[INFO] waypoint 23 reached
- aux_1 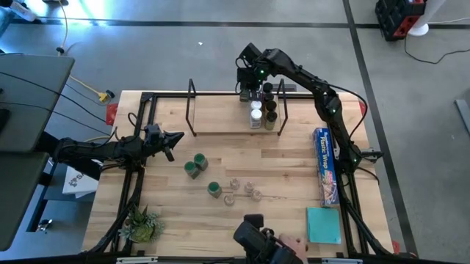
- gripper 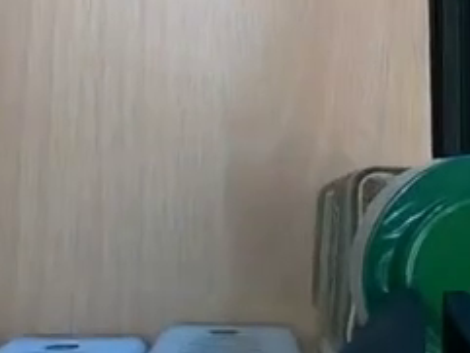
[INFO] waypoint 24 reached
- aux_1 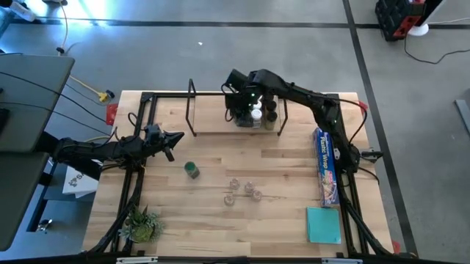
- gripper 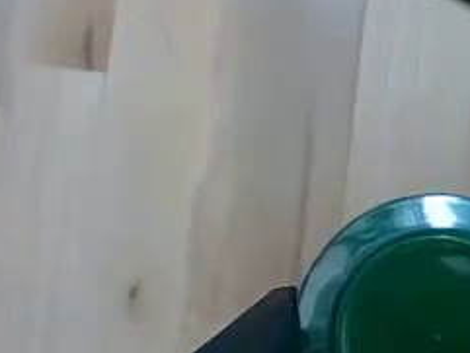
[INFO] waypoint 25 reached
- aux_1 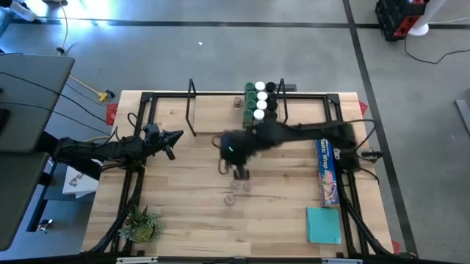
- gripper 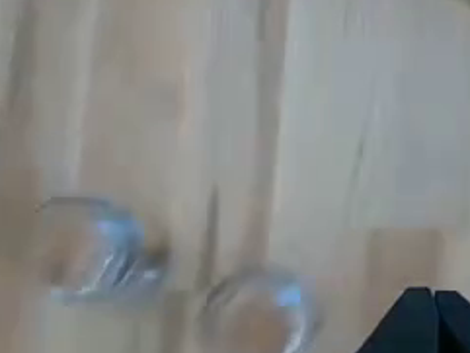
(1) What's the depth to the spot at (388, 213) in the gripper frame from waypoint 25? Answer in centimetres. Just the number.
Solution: 27.6
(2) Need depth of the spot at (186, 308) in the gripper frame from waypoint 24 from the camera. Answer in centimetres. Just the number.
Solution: 27.4
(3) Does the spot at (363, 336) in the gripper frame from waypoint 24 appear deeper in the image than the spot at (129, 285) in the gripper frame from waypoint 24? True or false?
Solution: False
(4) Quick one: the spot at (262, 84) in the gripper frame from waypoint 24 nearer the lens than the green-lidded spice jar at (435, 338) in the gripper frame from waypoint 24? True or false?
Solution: False
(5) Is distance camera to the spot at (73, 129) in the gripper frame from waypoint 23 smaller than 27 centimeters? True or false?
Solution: True
